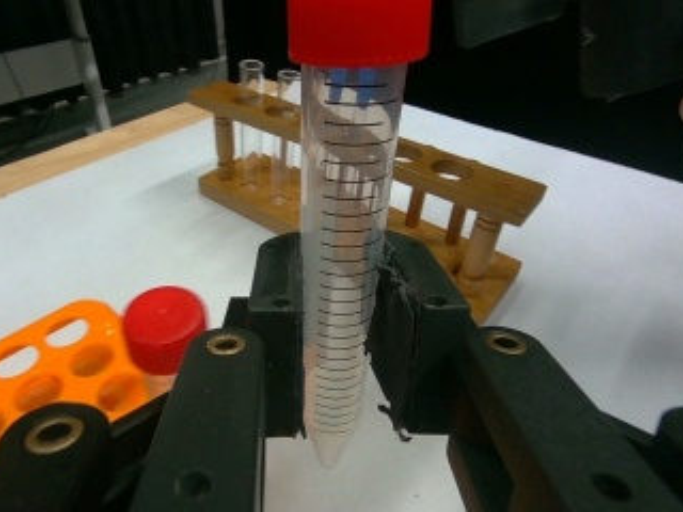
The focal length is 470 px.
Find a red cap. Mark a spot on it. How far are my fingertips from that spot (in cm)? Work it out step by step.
Where the fingertips would meet: at (334, 287), depth ≈ 11.4 cm
Red cap: at (346, 33), depth ≈ 5.8 cm
Forward = object depth - fingertip depth = 5.8 - 11.4 = -5.6 cm
Right of the fingertips ≈ -0.3 cm
Down from the fingertips ≈ -3.5 cm
Straight-line distance = √(forward² + right² + down²) = √((-5.6)² + (-0.3)² + (-3.5)²) = 6.6 cm
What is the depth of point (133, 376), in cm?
18.6
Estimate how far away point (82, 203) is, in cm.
37.2
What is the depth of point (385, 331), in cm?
8.7
